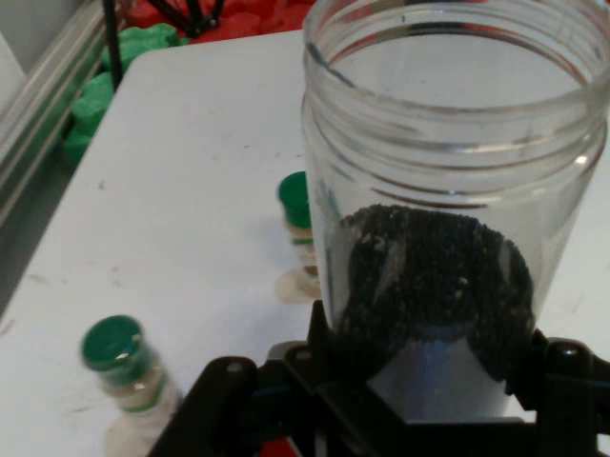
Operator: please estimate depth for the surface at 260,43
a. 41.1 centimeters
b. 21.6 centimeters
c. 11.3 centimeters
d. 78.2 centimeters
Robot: d. 78.2 centimeters
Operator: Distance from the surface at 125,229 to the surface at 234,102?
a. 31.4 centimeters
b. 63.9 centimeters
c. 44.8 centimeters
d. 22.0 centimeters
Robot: d. 22.0 centimeters
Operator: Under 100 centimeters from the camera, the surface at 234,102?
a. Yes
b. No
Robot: a. Yes
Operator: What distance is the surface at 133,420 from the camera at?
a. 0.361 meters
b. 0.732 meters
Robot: a. 0.361 meters
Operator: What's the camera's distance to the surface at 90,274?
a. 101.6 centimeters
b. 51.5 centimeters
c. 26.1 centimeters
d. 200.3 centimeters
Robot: b. 51.5 centimeters
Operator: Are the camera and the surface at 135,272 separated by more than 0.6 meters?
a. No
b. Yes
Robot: a. No
